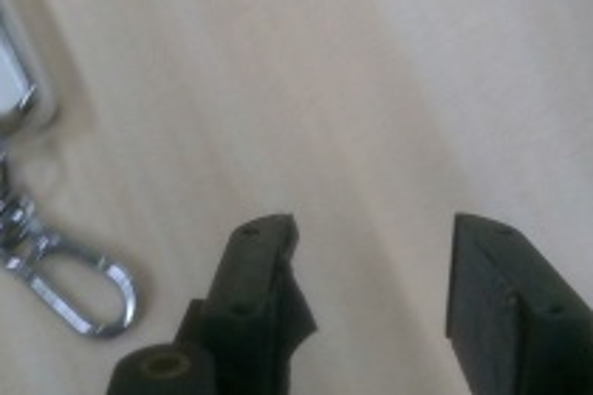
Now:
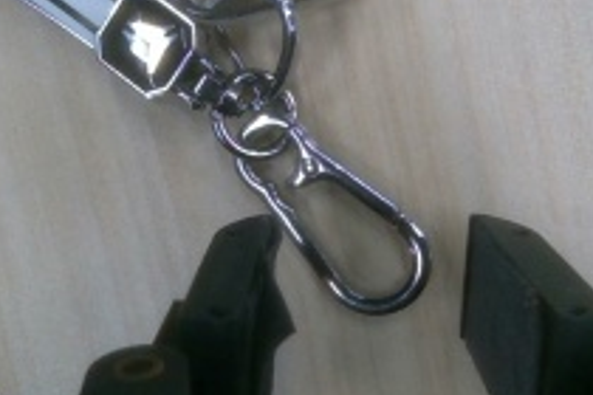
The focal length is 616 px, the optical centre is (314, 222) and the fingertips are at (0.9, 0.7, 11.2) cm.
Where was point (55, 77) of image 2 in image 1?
out of view
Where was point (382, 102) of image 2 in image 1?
[90, 189]
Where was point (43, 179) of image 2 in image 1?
out of view
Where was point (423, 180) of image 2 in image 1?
[130, 237]
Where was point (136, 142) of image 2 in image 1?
out of view
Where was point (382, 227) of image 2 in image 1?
[109, 276]
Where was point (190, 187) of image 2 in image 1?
out of view
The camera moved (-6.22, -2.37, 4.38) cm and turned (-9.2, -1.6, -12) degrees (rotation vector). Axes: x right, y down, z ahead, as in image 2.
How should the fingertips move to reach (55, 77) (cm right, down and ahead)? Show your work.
In image 1: out of view, so can't triangulate
Depth by eye ≈ 12.5 cm
Right of the camera = (x - centre x) * depth / focal length = (55 - 314) * 12.5 / 616 = -5.3 cm
Down from the camera = (y - centre y) * depth / focal length = (77 - 222) * 12.5 / 616 = -2.9 cm
Offset = (right, down, depth) - fingertips = (-5.3, -2.9, 12.5) - (0.9, 0.7, 11.2) = (-6.2, -3.6, 1.3) cm
Would closing now pinch that exact spot? no
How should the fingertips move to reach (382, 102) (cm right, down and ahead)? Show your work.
In image 1: (90, 189)
Lens distortion: small
Corrected for the turn = (90, 189) rotated by (9.2, 1.6, 12) degrees = (126, 44)
Parallax in x = 126 - 382 = -256 px
Pixels from centre = 126 - 314 = -188 px
Depth = (focal length * move right - pixels from centre * move ahead) / parallax = (616 * (-6.22) - (-188) * 4.38) / (-256) = (-3831.52 - (-823.44)) / (-256) = -3008.08 / (-256) = 11.8 cm
Right of the camera = (x - centre x) * depth / focal length = (382 - 314) * 11.8 / 616 = 1.3 cm
Down from the camera = (y - centre y) * depth / focal length = (102 - 222) * 11.8 / 616 = -2.3 cm
Offset = (right, down, depth) - fingertips = (1.3, -2.3, 11.8) - (0.9, 0.7, 11.2) = (0.4, -3.0, 0.6) cm
Would closing now pinch that exact spot? no
